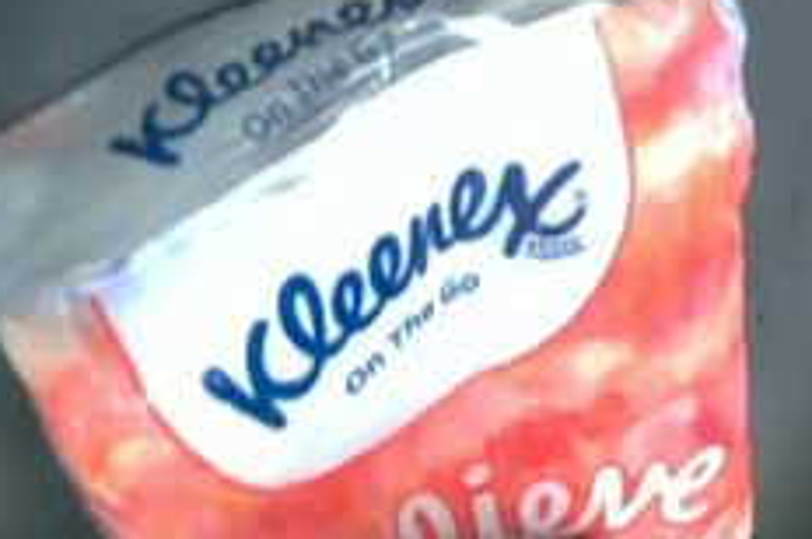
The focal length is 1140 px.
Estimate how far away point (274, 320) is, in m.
0.074
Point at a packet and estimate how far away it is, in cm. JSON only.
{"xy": [348, 246], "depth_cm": 7.4}
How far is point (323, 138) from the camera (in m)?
0.072
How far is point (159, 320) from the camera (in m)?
0.072
